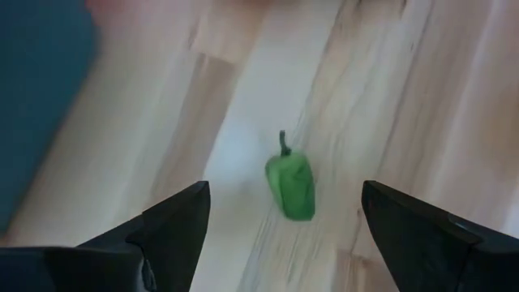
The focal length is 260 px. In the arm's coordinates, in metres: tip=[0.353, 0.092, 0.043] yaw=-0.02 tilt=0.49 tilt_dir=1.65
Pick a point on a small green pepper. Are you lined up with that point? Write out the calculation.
Small green pepper: at (291, 182)
Spot straight below the gripper: (284, 192)
Gap right in the picture ≈ 0.004 m
Gap up in the picture ≈ 0.005 m
Picture right, in the arm's axes = (cos(yaw), sin(yaw)) = (cos(-0.02), sin(-0.02)) = (1.000, -0.020)
Picture up, in the arm's axes = (-sin(yaw), cos(yaw)) = (0.020, 1.000)
Move = gap right · picture right + gap up · picture up = 0.004 · (1.000, -0.020) + 0.005 · (0.020, 1.000) = (0.004, 0.005) m
New position = tip + move = (0.353, 0.092) + (0.004, 0.005) = (0.357, 0.097) m
Length of the move = √(0.004² + 0.005²) = 0.006 m
Lined up (within 0.02 m)? 0.006 < 0.02, so yes
